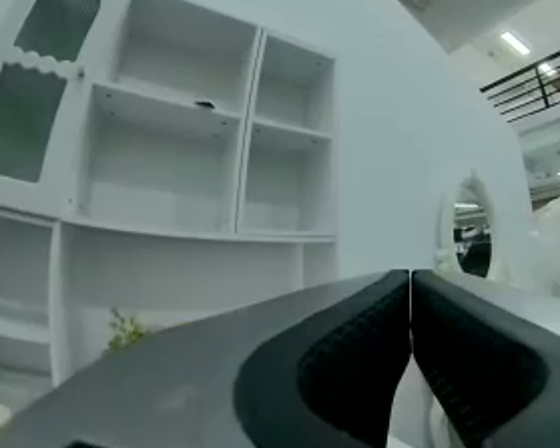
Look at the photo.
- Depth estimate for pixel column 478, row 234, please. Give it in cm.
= 151.9
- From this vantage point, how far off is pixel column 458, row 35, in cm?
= 383.7
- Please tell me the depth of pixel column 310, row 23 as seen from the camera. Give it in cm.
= 117.0
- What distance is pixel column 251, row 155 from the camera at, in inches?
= 41.7
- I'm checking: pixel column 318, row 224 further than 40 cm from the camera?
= Yep
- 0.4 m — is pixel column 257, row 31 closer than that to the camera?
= Nope
